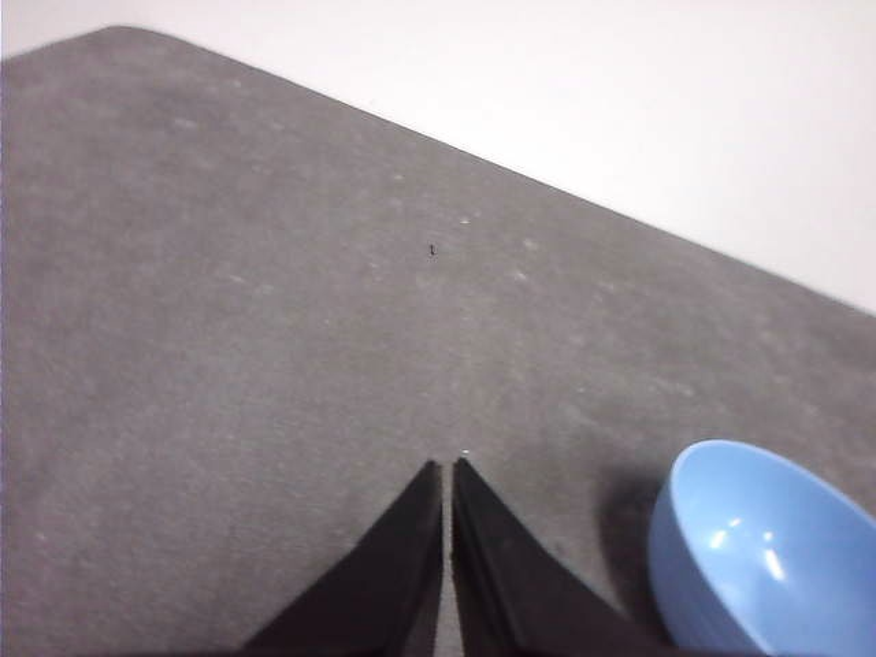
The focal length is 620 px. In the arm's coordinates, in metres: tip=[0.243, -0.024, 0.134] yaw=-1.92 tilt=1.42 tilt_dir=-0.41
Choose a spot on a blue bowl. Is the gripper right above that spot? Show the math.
Blue bowl: at (760, 546)
Where the gripper would land: below the picture
Gap right in the picture ~ 0.202 m
Gap up in the picture ~ 0.124 m
Picture right, in the arm's axes = (cos(yaw), sin(yaw)) = (cos(-1.92), sin(-1.92)) = (-0.342, -0.940)
Picture up, in the arm's axes = (-sin(yaw), cos(yaw)) = (0.940, -0.342)
Move = gap right * picture right + gap up * picture up = 0.202 * (-0.342, -0.940) + 0.124 * (0.940, -0.342) = (0.047, -0.232) m
Target = tip + move = (0.243, -0.024) + (0.047, -0.232) = (0.290, -0.256) m
Distance to move = sqrt(0.047**2 + (-0.232)**2) = 0.237 m
Lined up (within 0.02 m)? 0.237 >= 0.02, so no
